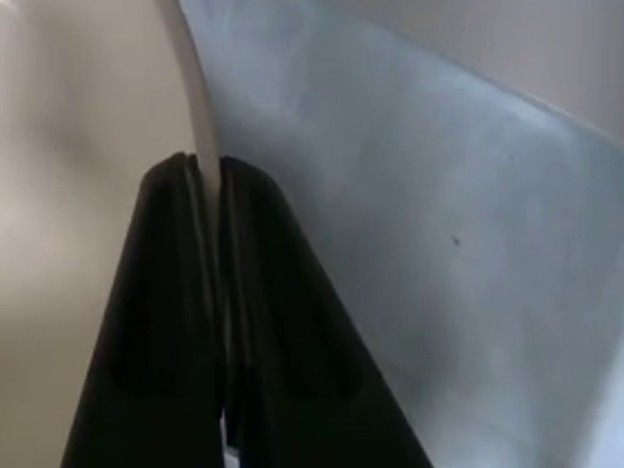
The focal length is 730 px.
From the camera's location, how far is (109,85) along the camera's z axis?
16.2cm

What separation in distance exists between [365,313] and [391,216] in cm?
9.8

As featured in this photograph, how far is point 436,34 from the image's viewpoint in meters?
0.61

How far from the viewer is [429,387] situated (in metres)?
0.74

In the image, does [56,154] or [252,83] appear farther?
[252,83]

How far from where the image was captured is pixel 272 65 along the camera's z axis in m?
0.71

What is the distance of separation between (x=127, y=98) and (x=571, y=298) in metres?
0.65

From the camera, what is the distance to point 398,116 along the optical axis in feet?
2.37

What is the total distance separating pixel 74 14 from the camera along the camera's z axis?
0.521ft

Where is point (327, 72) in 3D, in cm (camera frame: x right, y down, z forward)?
(1.2, -15.7, 71.8)

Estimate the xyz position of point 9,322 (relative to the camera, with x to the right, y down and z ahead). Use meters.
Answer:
(-0.079, 0.024, 0.180)

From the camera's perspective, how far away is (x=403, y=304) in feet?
2.42

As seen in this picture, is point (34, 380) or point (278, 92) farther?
point (278, 92)

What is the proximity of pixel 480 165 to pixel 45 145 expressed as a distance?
23.42 inches

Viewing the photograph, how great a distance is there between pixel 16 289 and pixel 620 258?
0.66m

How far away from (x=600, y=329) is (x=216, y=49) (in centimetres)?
44.3

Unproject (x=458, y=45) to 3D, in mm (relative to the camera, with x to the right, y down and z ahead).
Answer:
(112, -150, 608)

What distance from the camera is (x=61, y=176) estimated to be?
0.18m

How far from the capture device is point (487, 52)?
609mm

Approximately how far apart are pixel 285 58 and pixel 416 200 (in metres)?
0.18
